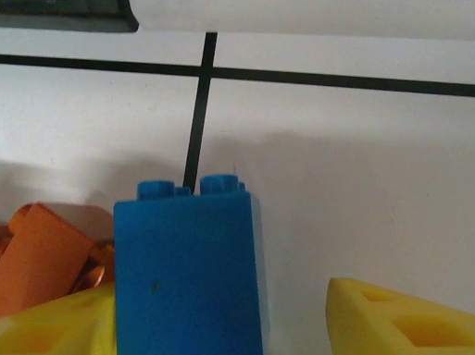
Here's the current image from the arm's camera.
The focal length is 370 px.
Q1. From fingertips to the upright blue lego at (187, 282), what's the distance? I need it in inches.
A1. 0.8 inches.

